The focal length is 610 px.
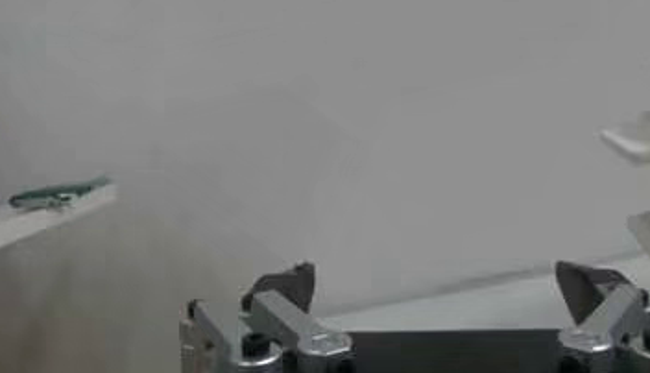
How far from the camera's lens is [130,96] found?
748 mm

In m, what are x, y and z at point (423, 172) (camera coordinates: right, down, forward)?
(0.113, -0.016, 0.683)

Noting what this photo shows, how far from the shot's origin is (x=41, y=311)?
831mm

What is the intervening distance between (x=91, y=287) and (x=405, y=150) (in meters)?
0.430

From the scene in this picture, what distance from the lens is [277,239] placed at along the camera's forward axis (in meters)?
0.739

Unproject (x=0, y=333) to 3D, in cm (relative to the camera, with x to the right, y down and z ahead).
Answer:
(-40.8, 18.4, 85.1)

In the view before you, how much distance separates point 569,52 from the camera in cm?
61.8

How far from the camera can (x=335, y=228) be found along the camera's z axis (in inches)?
28.33

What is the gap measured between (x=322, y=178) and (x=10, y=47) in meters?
0.412

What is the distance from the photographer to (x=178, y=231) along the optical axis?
0.767 metres

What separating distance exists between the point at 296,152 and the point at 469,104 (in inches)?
8.14

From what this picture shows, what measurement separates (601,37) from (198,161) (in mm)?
480

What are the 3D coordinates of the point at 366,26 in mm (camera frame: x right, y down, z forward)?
(47, -178, 665)

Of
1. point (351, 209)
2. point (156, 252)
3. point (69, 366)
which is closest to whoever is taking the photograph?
point (351, 209)

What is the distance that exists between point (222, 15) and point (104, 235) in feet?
1.010

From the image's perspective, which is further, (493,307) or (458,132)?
(458,132)

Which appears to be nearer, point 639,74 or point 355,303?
point 639,74

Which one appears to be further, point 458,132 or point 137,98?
point 137,98

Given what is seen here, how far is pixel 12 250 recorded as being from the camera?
82.4cm

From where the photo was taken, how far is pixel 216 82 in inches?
28.30

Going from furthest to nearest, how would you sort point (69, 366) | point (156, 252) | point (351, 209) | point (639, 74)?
point (69, 366) → point (156, 252) → point (351, 209) → point (639, 74)

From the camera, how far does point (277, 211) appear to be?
0.732 meters
